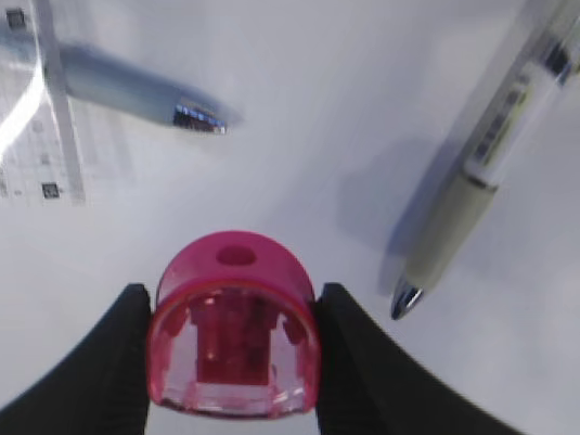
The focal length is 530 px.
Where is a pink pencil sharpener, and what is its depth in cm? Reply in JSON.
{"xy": [234, 343], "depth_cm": 10.6}
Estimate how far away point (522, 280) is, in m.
0.179
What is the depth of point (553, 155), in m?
0.161
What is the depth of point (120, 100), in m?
0.161
